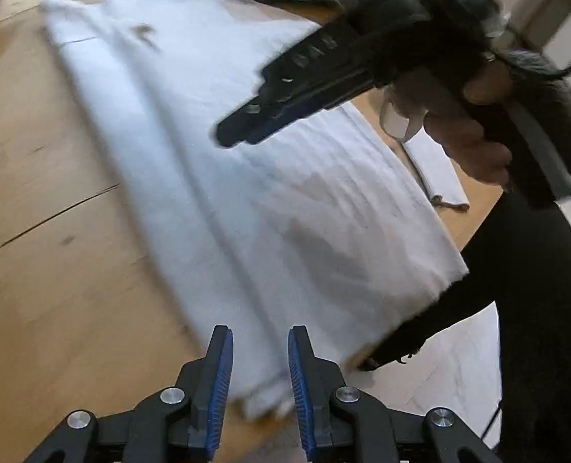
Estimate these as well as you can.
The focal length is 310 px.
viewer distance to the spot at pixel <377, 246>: 0.226 metres
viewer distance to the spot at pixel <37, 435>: 0.107 metres
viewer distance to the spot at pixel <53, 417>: 0.116 metres
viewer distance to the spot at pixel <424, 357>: 0.809 metres
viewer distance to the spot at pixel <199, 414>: 0.069 metres
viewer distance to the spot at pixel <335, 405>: 0.073 metres
